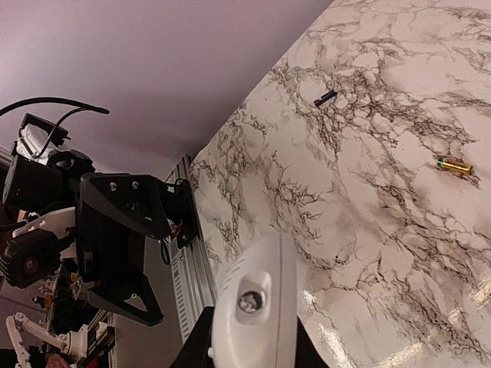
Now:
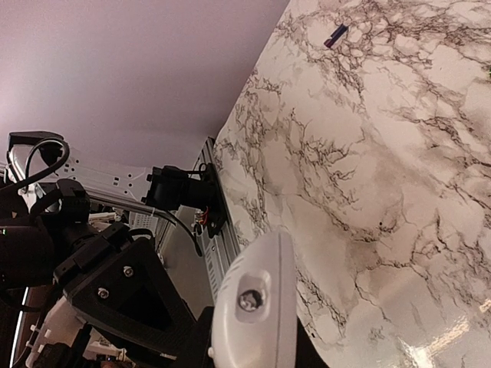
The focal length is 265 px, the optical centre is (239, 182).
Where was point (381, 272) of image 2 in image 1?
[333, 292]
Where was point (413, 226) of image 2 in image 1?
[360, 262]
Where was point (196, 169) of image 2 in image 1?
[171, 182]
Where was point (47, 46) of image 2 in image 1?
[56, 33]
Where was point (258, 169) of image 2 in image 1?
[235, 195]
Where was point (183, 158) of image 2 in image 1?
[159, 169]
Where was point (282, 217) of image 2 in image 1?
[254, 240]
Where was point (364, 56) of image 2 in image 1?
[345, 123]
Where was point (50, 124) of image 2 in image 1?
[40, 110]
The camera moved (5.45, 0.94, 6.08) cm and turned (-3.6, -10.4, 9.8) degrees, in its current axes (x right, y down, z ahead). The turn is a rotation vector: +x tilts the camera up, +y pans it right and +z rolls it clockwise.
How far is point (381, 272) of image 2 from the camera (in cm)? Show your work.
In image 1: (333, 292)
Lens distortion: too large to triangulate
Estimated depth ≈ 19.9 cm
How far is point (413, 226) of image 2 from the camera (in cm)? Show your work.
In image 1: (360, 262)
Lens distortion: too large to triangulate
Estimated depth ≈ 18.4 cm
